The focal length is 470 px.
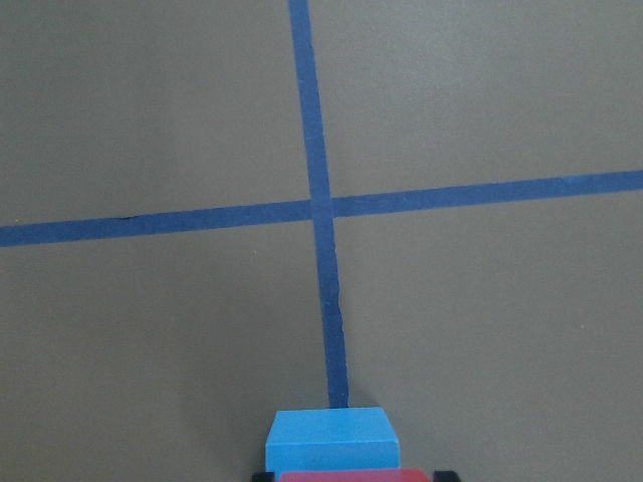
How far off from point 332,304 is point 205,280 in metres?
0.06

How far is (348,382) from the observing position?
0.726 ft

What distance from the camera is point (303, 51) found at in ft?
0.76

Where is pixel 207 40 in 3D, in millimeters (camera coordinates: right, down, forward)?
(-57, -101, 233)

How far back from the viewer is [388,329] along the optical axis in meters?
0.22

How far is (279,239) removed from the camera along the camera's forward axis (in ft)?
0.74

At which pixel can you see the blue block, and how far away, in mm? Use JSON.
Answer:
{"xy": [330, 439], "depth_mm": 177}

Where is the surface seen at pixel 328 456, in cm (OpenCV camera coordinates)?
(0.2, 7.9, 17.3)

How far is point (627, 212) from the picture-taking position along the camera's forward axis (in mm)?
229

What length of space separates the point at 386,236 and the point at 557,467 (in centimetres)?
13.5

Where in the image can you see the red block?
(355, 474)

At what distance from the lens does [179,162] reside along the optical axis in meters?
0.23

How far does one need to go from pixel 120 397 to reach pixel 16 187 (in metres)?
0.11

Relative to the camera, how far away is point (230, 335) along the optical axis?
0.22 m

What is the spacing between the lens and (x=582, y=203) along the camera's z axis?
0.752 feet
